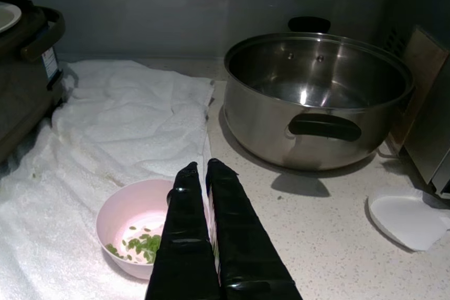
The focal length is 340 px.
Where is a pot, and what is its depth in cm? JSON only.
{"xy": [318, 87], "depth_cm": 55.9}
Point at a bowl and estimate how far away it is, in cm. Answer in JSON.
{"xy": [131, 214], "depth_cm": 39.3}
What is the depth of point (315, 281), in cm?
35.0
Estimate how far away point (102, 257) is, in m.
0.36
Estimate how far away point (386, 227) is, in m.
0.39
